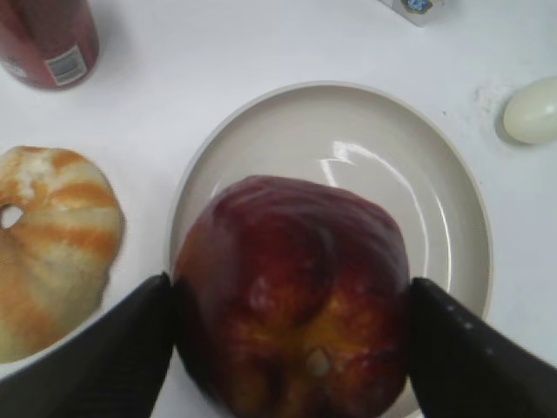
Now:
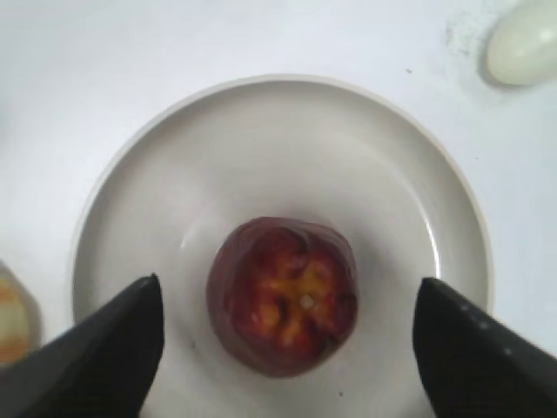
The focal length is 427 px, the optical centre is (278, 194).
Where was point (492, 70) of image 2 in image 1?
[505, 126]
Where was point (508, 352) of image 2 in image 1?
on the gripper
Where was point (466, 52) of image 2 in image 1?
[488, 110]
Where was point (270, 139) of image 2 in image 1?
[325, 135]
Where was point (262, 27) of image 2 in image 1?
[334, 48]
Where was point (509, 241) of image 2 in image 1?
[497, 270]
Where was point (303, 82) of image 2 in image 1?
[366, 94]
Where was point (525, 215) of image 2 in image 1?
[512, 252]
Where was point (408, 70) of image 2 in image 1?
[441, 112]
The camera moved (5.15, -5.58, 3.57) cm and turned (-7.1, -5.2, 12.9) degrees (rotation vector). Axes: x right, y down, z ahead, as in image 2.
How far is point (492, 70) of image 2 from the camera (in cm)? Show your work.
Match in image 1: (505, 126)
Lens distortion: small
With the camera's turn undone = (505, 126) rotated by (7.1, 5.2, -12.9) degrees = (537, 7)
Disparity in y = 7 - 70 = -63 px
Pixels from centre = 7 - 194 = -187 px
Depth = (focal length · move down - pixels from centre · move ahead) / disparity = (427 · (-5.58) - (-187) · 3.57) / (-63) = (-2382.66 - (-667.59)) / (-63) = -1715.07 / (-63) = 27.2 cm
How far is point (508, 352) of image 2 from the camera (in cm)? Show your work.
Match in image 1: it moves with the camera, so can't triangulate
Depth by eye ≈ 8.0 cm
